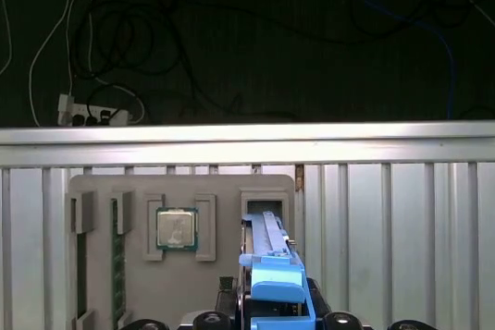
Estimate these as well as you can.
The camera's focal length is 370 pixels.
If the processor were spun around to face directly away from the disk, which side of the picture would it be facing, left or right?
Left
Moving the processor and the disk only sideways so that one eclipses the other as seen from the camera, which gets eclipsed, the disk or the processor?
The processor
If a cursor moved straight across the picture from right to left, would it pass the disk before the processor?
Yes
